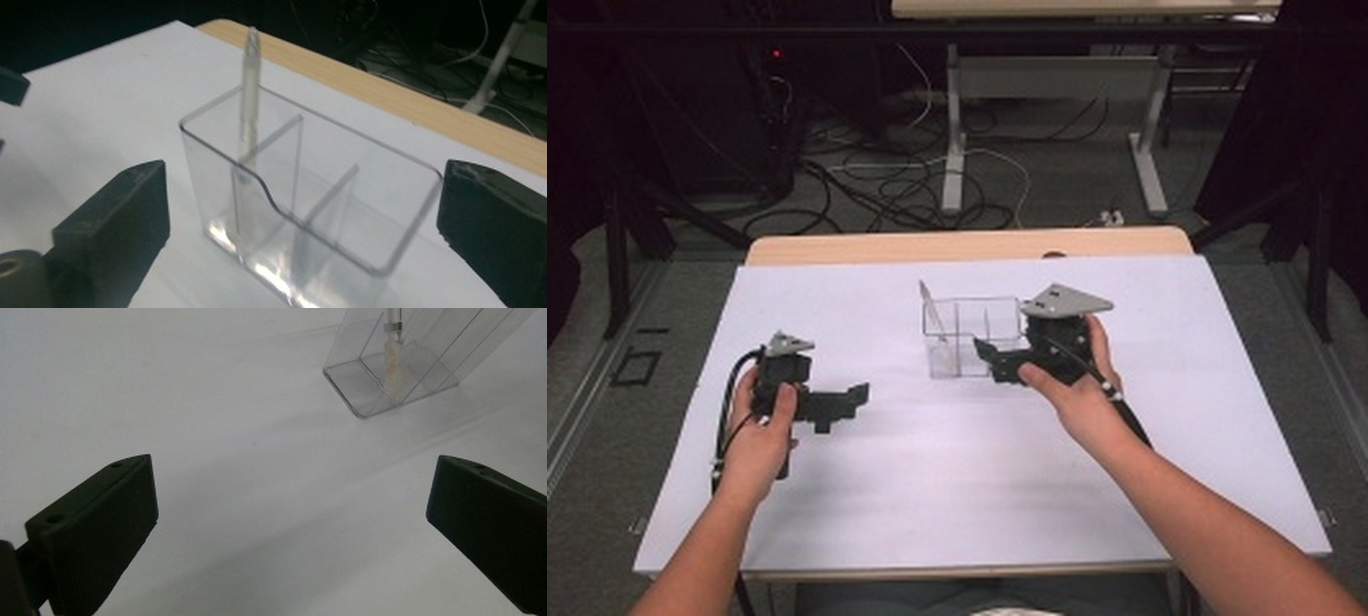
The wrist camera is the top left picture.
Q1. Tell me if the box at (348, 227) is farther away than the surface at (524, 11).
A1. No

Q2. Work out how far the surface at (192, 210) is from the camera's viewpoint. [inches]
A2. 10.6

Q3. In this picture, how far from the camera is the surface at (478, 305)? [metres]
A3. 0.215

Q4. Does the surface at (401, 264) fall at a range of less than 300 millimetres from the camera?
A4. Yes

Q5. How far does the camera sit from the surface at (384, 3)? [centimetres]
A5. 183.2

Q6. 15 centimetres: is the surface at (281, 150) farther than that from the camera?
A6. Yes

